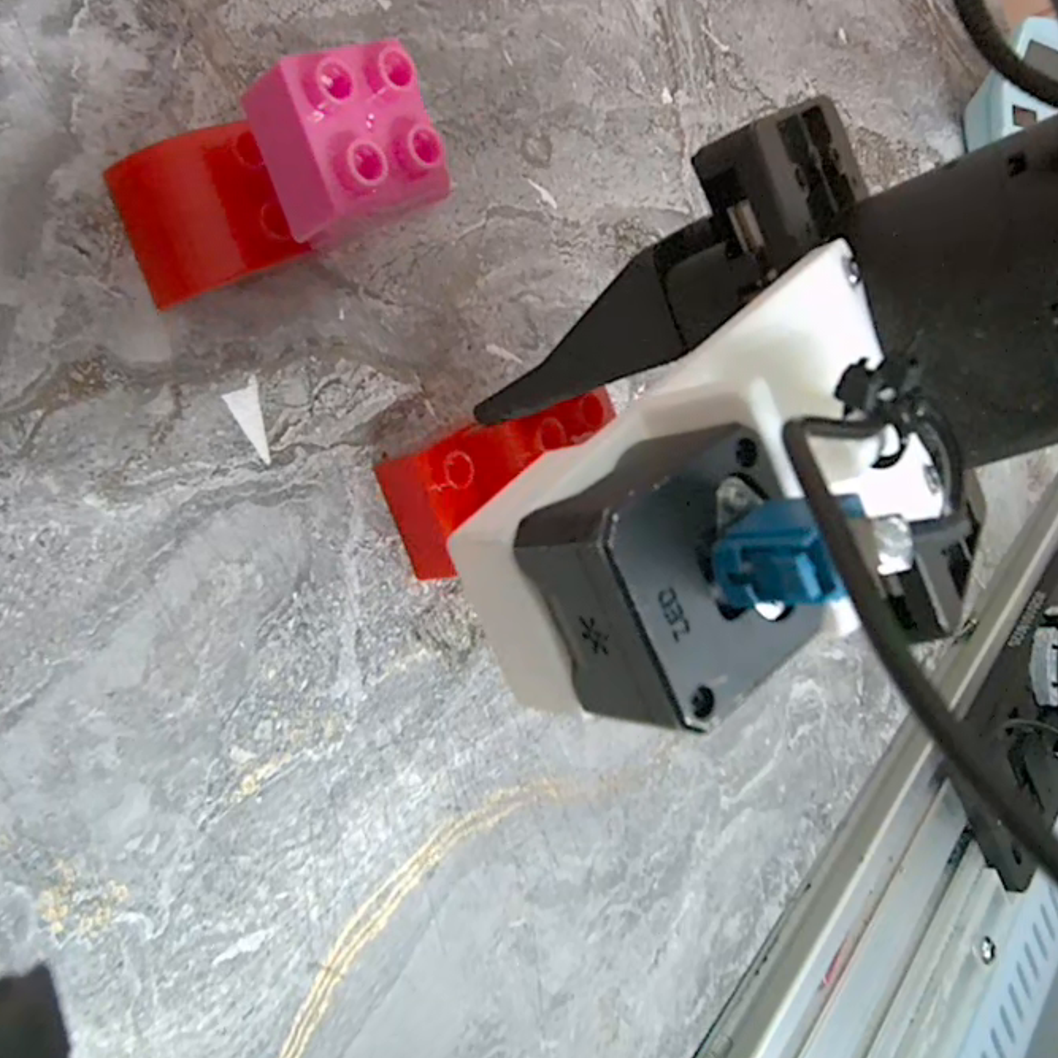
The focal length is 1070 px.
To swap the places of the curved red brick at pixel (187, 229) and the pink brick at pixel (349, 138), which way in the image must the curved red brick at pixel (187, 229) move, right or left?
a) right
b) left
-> a) right
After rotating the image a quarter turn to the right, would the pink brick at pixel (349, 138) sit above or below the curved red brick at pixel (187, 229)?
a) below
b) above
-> a) below
